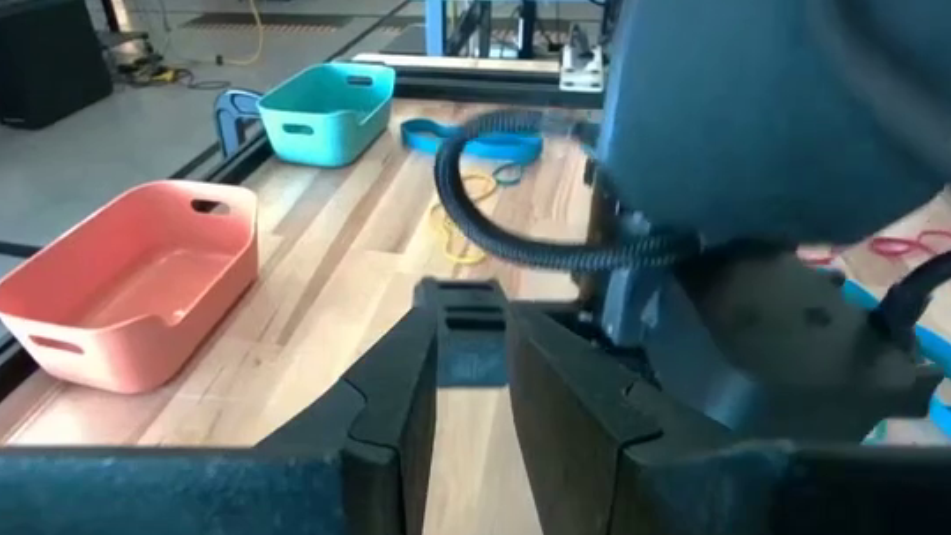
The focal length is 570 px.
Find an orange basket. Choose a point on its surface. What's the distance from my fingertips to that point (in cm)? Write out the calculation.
Where the fingertips would meet: at (478, 334), depth ≈ 11.0 cm
Orange basket: at (110, 306), depth ≈ 38.2 cm
Ahead = object depth - fingertip depth = 38.2 - 11.0 = 27.2 cm
Right of the fingertips ≈ -22.2 cm
Down from the fingertips ≈ 2.9 cm
Straight-line distance = √(ahead² + right² + down²) = √(27.2² + (-22.2)² + 2.9²) = 35.2 cm
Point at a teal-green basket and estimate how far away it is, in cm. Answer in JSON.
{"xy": [348, 96], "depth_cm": 65.8}
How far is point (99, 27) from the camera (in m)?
3.976
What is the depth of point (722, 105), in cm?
11.0
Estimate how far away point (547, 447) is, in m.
0.081
